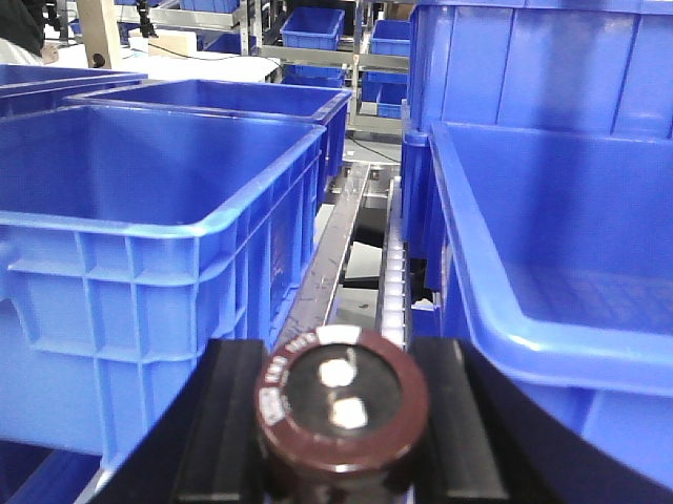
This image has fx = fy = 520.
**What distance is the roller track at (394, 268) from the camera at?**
636 mm, roughly.

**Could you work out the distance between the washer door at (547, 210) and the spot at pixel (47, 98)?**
I can't answer that: there isn't a washer door in the photo.

